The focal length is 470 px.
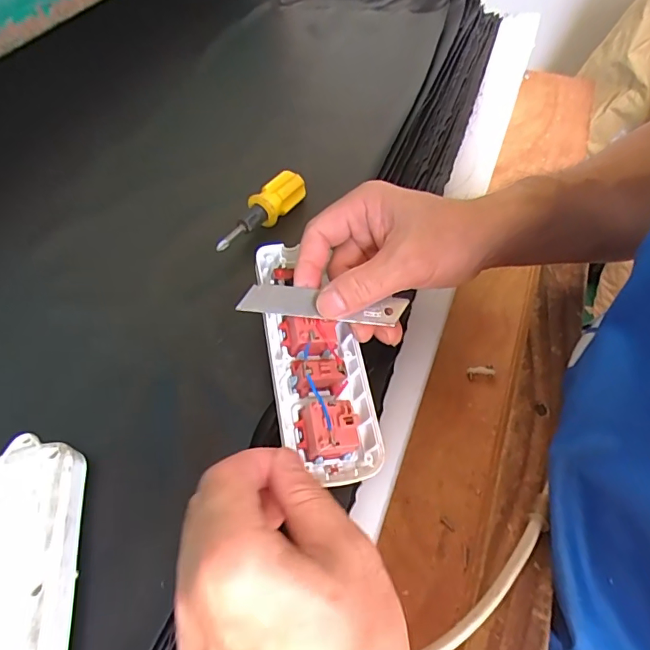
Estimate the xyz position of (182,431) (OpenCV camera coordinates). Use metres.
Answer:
(-0.082, 0.061, 0.269)

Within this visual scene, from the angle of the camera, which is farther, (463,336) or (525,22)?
(525,22)

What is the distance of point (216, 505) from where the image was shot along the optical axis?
174 mm

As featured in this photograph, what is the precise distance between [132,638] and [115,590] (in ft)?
0.072

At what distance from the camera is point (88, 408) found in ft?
0.916

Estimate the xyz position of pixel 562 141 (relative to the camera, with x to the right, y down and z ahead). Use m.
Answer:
(0.297, -0.229, 0.583)

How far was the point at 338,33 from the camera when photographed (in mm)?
612

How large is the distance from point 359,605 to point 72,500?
15.7 cm

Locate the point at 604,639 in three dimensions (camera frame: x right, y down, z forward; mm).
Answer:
(135, 152, 226)

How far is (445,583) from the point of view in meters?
0.282

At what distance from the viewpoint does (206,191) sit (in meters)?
0.408

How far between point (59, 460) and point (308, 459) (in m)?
0.130

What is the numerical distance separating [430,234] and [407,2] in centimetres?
54.7

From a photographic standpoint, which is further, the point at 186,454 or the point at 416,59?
the point at 416,59

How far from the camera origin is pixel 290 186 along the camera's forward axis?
371 millimetres

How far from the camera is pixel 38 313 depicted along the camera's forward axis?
334mm

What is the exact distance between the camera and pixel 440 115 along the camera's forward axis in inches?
19.29

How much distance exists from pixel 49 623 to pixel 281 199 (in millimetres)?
294

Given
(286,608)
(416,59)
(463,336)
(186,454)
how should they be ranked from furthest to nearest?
1. (416,59)
2. (463,336)
3. (186,454)
4. (286,608)

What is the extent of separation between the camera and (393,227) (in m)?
0.277

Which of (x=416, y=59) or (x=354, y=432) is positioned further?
(x=416, y=59)

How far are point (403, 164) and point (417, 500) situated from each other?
0.284 m

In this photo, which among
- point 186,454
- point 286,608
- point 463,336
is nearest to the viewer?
point 286,608
